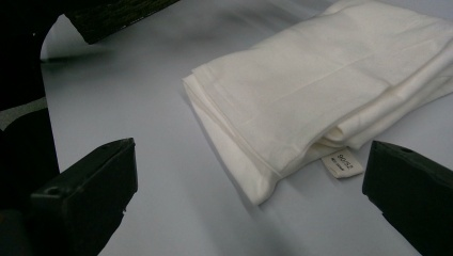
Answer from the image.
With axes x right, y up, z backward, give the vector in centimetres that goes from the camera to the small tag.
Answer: 8.3, -2.6, -16.4
